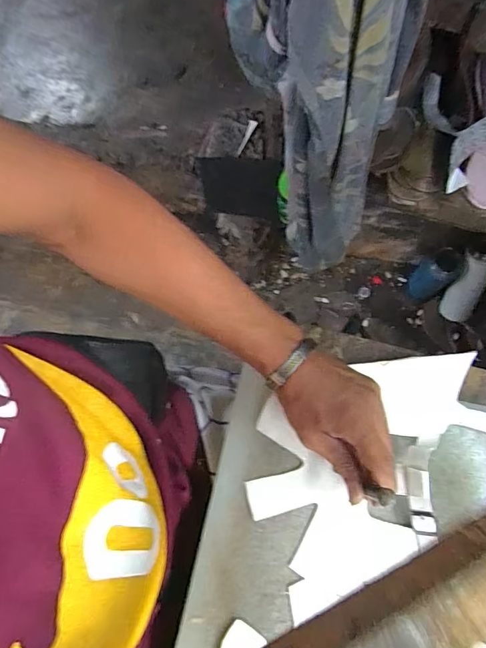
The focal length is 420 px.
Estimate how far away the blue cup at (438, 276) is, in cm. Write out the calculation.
Endpoints: (409, 297), (459, 252)
Real size ≈ 15.4 cm
Size in pixels = sqrt((459 - 409)^2 + (297 - 252)^2) = 67 px
Depth = focal length * real size / size in pixels = 420 * 15.4 / 67 = 96.5 cm
